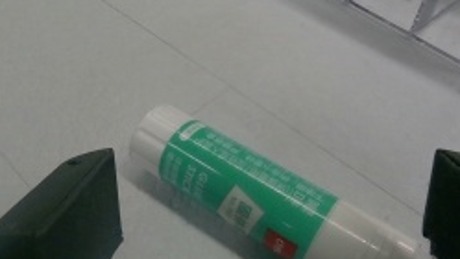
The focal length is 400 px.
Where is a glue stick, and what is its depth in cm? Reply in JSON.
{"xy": [270, 206], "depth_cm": 12.2}
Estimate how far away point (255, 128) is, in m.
0.171
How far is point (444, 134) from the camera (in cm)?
17.0
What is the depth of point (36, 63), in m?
0.199
